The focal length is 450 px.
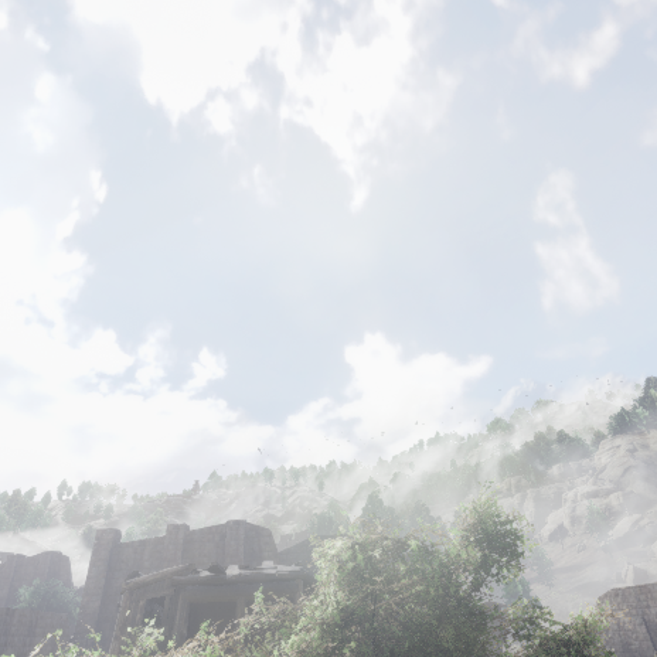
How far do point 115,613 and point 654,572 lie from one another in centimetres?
6936

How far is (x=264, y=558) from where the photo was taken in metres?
33.9

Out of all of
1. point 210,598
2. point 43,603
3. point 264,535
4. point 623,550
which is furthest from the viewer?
point 623,550

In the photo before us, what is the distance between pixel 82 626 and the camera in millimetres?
32494

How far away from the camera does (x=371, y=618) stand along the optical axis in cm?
519

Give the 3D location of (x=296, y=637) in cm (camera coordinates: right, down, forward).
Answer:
(-28, 324, 523)

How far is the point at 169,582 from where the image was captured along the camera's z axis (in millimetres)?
19866

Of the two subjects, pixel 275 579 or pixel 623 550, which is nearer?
pixel 275 579

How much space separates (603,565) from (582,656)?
8929 centimetres

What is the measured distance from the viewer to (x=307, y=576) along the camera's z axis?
22.2m

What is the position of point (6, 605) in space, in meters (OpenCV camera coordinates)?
(-34.20, 29.14, 55.17)

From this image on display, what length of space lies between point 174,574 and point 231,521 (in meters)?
15.4

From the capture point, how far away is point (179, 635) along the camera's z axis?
18801 millimetres

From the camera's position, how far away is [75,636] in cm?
3224

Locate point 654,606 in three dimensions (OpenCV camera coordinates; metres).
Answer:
(23.22, 19.22, 32.07)

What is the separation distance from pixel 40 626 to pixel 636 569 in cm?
7168

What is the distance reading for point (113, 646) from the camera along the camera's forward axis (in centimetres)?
1856

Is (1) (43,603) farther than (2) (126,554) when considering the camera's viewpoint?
Yes

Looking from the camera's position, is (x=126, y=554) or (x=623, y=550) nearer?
(x=126, y=554)

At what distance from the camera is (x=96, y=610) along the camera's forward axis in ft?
108

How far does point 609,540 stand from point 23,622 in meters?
87.0

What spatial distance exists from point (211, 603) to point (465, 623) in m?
19.3

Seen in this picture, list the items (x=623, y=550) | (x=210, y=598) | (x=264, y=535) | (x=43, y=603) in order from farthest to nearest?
1. (x=623, y=550)
2. (x=43, y=603)
3. (x=264, y=535)
4. (x=210, y=598)
